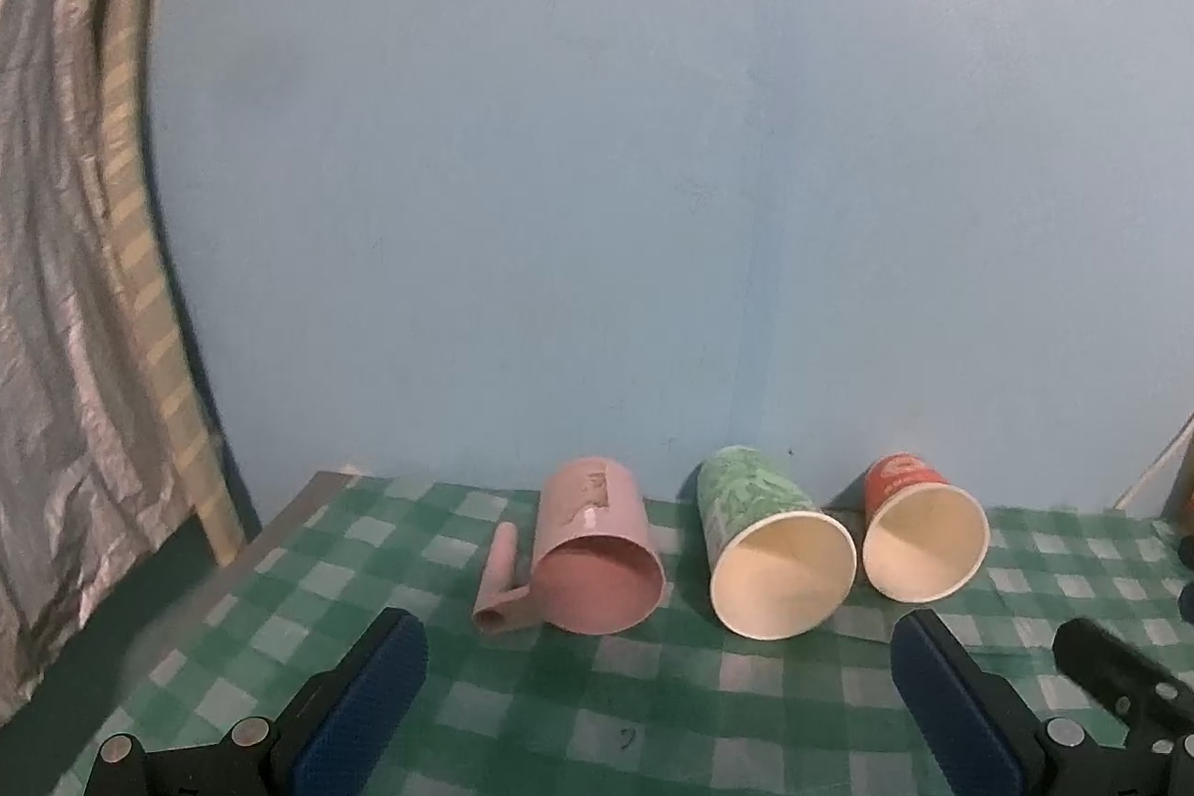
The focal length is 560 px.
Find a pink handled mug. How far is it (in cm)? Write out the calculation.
Pixel: (592, 564)
Opposite edges: (568, 633), (575, 460)
Span in the image = sqrt((575 - 568)^2 + (633 - 460)^2) = 173 px
Physical span ≈ 10.7 cm
Distance = focal length * physical span / span in the image = 560 * 10.7 / 173 = 34.6 cm
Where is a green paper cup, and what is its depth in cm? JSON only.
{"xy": [775, 564], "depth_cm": 35.8}
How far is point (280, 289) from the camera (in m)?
0.385
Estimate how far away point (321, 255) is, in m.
0.372
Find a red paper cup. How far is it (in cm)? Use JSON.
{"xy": [921, 541], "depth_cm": 39.1}
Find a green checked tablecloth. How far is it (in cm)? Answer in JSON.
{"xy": [642, 756], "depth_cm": 24.3}
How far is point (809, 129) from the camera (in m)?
0.322
